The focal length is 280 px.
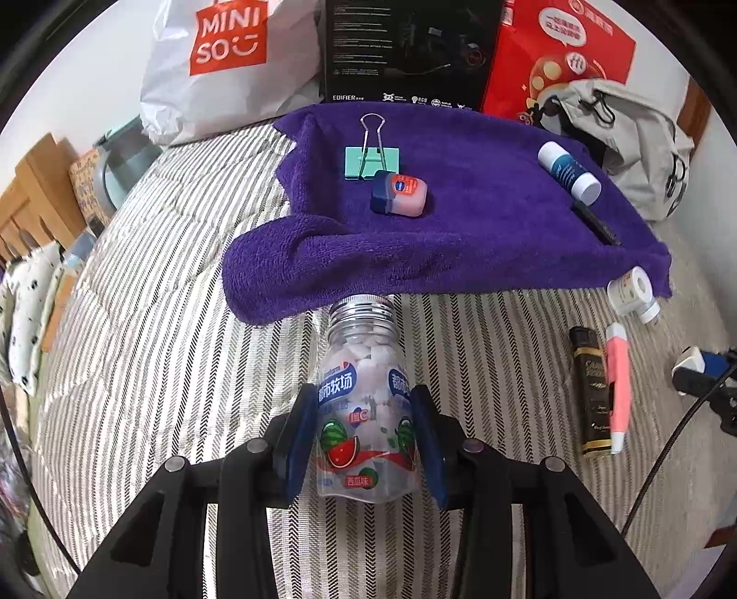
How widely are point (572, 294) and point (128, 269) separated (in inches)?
13.16

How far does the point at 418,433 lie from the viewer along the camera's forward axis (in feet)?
0.294

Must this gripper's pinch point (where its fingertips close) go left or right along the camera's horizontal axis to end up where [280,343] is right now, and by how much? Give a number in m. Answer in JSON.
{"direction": "left", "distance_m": 0.042}

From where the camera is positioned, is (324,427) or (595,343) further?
(595,343)

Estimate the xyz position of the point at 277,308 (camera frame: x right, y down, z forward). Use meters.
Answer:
(-0.042, -0.005, 0.131)

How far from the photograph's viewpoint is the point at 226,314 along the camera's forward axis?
0.479 feet

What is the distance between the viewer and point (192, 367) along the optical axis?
0.430ft

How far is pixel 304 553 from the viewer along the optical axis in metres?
0.090

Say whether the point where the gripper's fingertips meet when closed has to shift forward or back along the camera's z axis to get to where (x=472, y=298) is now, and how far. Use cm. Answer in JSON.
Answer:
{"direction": "forward", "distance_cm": 2.4}

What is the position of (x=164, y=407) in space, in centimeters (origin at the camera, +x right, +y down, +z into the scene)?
(-10.8, 4.8, 12.0)

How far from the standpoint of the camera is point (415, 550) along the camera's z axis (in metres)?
0.092

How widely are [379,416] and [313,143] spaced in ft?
0.630

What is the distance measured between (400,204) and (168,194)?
0.740 feet

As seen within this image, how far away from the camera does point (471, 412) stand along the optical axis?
124mm

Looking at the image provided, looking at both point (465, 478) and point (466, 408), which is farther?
point (466, 408)

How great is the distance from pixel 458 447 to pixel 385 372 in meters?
0.035

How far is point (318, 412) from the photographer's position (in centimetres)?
9.9

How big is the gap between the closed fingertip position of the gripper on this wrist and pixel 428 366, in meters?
0.034

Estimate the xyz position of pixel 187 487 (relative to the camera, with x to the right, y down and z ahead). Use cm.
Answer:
(-4.9, 4.7, 5.7)

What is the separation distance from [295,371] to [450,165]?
0.214 metres

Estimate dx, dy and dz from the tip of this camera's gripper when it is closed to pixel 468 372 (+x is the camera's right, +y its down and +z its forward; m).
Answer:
(0.052, -0.008, 0.003)

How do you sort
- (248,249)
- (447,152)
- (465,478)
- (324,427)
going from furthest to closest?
(447,152)
(248,249)
(324,427)
(465,478)

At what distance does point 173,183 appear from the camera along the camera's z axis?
8.61 inches

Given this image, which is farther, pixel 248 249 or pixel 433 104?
pixel 433 104

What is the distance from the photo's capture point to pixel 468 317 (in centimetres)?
14.9

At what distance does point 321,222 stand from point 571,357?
0.530 feet

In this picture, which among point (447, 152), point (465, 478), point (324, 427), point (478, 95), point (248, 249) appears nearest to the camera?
point (465, 478)
